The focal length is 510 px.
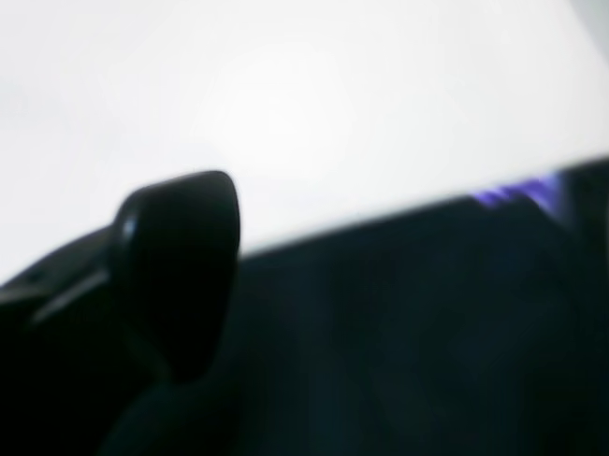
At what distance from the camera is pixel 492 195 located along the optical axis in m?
0.242

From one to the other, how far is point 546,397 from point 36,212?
0.195 m

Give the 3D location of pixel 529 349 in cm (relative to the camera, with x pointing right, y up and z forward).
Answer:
(9.6, -5.2, 20.3)

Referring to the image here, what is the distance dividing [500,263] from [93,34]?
186 mm

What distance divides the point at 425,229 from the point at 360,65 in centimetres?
9.2

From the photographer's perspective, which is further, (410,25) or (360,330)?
(410,25)

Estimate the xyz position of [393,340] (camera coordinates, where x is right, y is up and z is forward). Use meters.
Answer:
(0.033, -0.043, 0.189)

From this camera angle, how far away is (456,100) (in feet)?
0.884

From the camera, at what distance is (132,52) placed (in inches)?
8.35

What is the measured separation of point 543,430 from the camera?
189mm

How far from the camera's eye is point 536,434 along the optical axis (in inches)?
7.37

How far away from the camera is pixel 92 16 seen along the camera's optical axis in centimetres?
21.2

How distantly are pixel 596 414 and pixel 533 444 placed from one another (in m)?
0.041

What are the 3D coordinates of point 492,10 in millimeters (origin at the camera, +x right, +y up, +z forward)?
(125, 147, 324)

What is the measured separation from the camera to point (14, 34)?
198 millimetres

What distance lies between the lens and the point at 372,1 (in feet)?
0.913

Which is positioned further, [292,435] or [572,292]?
[572,292]

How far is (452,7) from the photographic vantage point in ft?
1.007

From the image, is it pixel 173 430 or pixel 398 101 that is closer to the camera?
pixel 173 430

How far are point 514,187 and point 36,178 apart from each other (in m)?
0.202

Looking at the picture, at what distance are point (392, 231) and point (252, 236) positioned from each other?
0.188 ft
